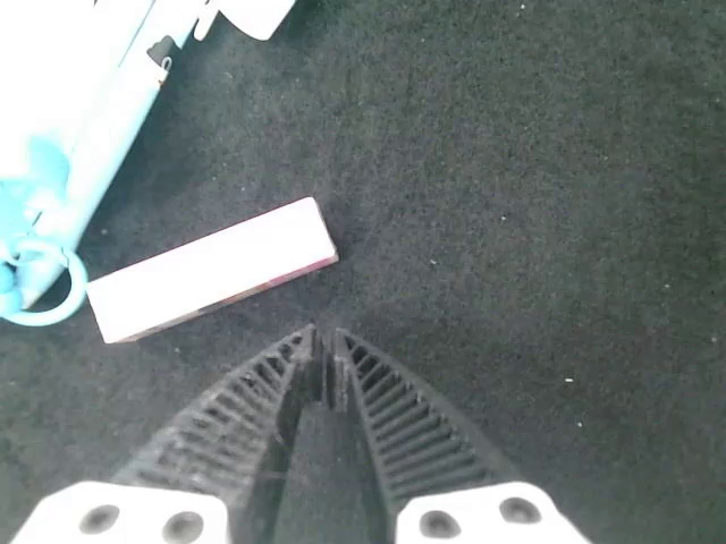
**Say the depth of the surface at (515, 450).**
16.5 cm

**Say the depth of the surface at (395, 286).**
17.0 cm

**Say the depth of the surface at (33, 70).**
16.6 cm

